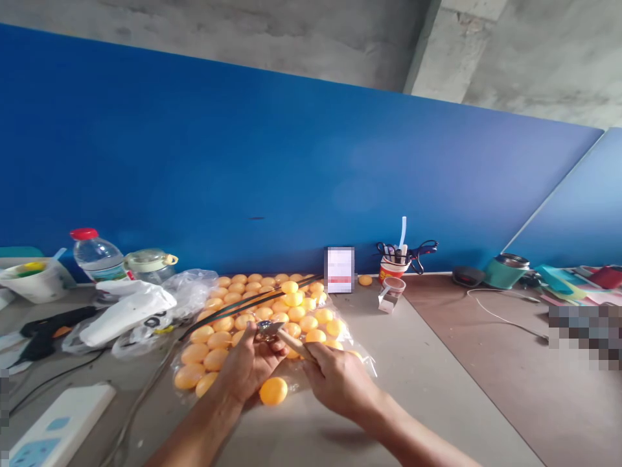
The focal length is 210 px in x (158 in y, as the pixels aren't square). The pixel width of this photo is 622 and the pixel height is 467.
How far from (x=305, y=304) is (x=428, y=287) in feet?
1.300

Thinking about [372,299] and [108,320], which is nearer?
[108,320]

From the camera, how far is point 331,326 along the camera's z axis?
43.0 centimetres

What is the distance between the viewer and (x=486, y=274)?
631mm

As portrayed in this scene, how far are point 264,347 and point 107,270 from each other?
0.400m

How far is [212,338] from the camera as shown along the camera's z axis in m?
0.395

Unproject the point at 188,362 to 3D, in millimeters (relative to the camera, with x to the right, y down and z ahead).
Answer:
(-199, 283, 352)

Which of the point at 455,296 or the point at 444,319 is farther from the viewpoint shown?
the point at 455,296

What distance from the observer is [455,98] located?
70.42 inches

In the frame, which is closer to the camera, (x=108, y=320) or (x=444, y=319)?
(x=108, y=320)

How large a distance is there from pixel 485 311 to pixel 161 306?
769 millimetres

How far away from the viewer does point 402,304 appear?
53.2 centimetres

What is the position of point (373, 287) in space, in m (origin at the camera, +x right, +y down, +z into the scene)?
(0.186, 0.210, 0.596)

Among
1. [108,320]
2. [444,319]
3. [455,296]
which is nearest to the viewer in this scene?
[108,320]

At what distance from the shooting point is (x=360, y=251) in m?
0.576

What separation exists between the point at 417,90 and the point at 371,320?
7.885 ft

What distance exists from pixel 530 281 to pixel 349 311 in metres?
0.686

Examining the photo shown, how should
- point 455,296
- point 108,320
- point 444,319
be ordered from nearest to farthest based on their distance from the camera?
point 108,320, point 444,319, point 455,296

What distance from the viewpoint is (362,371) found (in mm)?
283

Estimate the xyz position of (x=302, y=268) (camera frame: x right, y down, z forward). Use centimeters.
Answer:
(-2.2, 13.6, 59.5)

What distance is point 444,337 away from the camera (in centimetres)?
44.0

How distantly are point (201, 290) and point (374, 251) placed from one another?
0.449m

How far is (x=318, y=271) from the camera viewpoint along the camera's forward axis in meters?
0.584
